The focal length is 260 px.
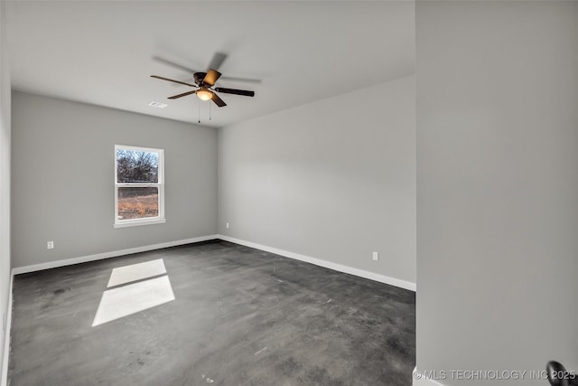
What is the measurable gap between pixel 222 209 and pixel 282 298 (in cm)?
374

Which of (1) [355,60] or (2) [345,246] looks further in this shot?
(2) [345,246]

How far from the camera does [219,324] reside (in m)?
2.54

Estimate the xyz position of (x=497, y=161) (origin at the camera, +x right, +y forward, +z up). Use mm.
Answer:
(1108, 1400, 168)

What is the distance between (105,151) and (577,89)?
5870 mm

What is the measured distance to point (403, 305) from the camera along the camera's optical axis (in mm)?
2920

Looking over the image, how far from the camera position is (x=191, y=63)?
9.80ft

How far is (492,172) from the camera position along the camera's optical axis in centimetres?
142

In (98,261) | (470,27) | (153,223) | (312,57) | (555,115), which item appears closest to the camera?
(555,115)

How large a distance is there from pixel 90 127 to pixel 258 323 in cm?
447

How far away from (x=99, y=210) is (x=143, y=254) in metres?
1.11

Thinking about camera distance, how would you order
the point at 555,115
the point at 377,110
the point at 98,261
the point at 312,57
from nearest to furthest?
1. the point at 555,115
2. the point at 312,57
3. the point at 377,110
4. the point at 98,261

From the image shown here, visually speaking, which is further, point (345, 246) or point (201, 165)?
point (201, 165)

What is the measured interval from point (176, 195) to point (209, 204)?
0.84 m

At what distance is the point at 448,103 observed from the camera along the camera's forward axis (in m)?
1.55

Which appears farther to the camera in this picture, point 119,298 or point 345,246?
point 345,246

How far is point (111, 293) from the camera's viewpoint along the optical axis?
10.7 feet

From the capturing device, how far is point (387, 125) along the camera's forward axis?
3.58m

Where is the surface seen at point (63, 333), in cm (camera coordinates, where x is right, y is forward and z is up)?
(-203, 237, -126)

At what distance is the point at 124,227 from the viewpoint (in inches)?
198

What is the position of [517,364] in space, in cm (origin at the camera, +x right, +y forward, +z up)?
(118, 137, -89)

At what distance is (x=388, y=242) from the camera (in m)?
3.60

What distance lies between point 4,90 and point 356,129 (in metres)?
3.79
